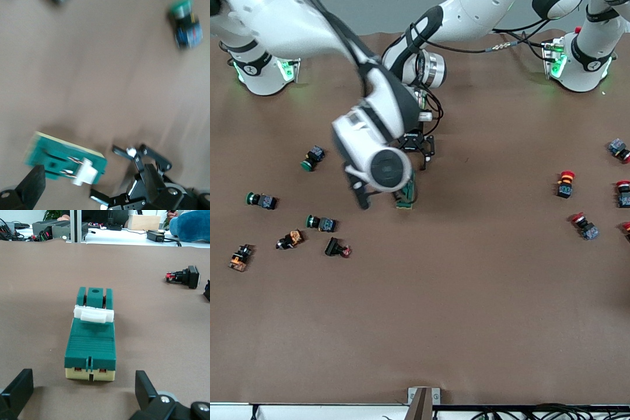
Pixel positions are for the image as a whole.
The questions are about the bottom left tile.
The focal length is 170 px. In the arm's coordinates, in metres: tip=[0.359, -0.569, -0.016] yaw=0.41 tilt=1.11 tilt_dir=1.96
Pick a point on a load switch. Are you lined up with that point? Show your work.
Load switch: at (92, 339)
Going straight down, the gripper lands at: (84, 380)
Gap right in the picture ≈ 0.006 m
Gap up in the picture ≈ 0.017 m
Picture right, in the arm's axes = (cos(yaw), sin(yaw)) = (cos(0.41), sin(0.41)) = (0.917, 0.399)
Picture up, in the arm's axes = (-sin(yaw), cos(yaw)) = (-0.399, 0.917)
Move = gap right × picture right + gap up × picture up = 0.006 × (0.917, 0.399) + 0.017 × (-0.399, 0.917) = (-0.001, 0.018) m
Target = tip + move = (0.359, -0.569) + (-0.001, 0.018) = (0.358, -0.551) m
Distance to move = √((-0.001)² + 0.018²) = 0.018 m
Lined up (within 0.02 m)? 0.018 < 0.02, so yes
